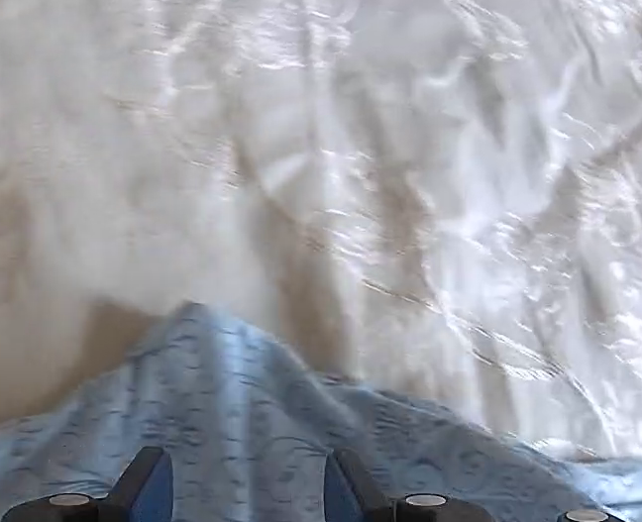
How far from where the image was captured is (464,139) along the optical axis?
0.291m

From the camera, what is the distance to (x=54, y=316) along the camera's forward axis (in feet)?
0.660

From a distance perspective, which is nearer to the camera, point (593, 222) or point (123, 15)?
point (123, 15)

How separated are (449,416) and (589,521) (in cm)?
13.3

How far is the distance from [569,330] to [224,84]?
6.16 inches

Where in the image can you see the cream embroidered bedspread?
[363, 35]

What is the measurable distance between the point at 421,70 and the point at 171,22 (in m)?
0.105

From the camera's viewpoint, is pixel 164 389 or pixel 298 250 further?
pixel 298 250

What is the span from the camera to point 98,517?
0.098 meters

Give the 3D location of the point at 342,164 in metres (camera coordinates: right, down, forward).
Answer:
(0.008, -0.034, 0.262)

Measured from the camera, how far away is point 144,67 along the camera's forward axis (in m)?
0.248

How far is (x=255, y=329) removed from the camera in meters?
0.222

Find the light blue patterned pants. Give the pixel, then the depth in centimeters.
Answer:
[244, 431], 19.9 centimeters

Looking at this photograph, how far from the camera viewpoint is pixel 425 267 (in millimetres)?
256

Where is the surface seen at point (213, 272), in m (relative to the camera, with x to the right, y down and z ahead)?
(-0.033, 0.004, 0.226)

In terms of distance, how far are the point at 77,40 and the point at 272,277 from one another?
0.109 metres

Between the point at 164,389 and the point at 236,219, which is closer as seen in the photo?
the point at 164,389

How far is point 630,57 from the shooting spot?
14.66 inches

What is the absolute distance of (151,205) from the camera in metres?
0.228
